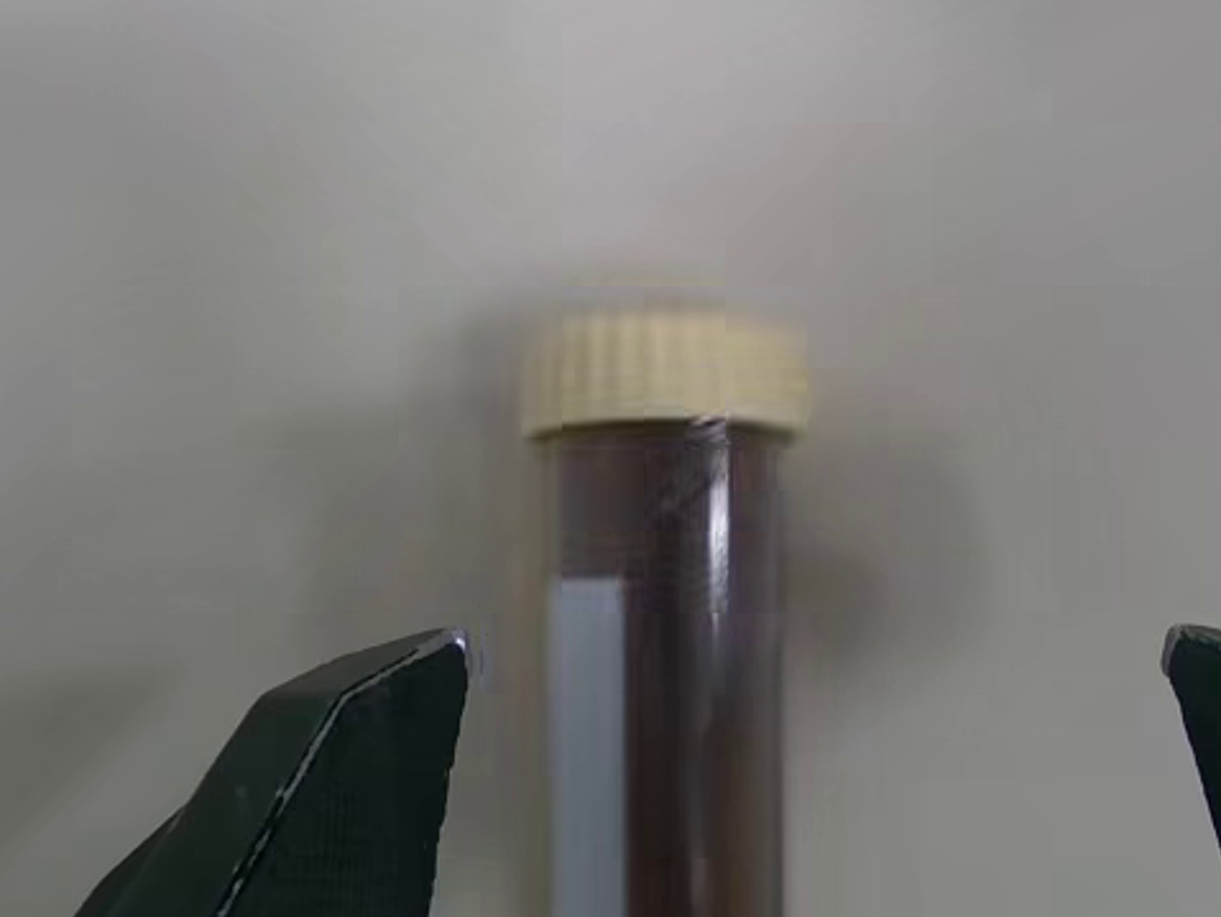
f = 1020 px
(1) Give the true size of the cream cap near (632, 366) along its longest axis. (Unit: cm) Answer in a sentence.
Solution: Measured along its longest side, the cream cap near (632, 366) is about 3.4 cm.
